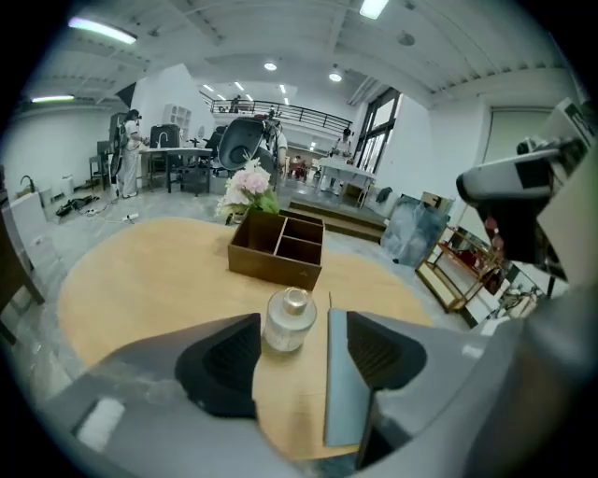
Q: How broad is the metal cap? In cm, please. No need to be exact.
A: about 3cm
